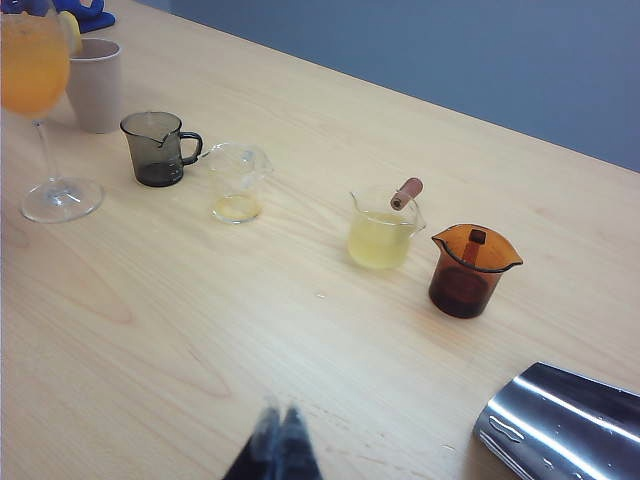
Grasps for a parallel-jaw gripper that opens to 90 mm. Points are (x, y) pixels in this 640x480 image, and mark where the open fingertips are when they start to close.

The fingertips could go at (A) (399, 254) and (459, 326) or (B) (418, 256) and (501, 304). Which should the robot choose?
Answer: B

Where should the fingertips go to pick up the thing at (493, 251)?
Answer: [[416, 271], [520, 279]]

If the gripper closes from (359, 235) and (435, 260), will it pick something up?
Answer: No

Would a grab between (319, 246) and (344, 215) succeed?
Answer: No

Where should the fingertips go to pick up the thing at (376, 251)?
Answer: [[341, 217], [410, 252]]

